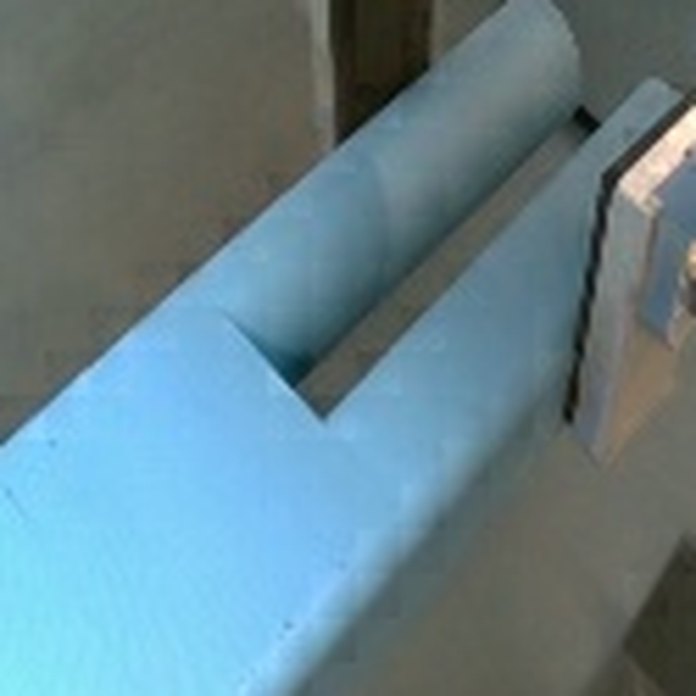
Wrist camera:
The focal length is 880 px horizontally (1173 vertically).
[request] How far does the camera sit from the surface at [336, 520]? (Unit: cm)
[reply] 11.4 centimetres.
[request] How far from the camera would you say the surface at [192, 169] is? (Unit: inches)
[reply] 15.2 inches.
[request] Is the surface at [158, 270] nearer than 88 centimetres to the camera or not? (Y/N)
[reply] Y.
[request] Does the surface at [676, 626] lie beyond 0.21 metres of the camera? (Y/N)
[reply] Y.
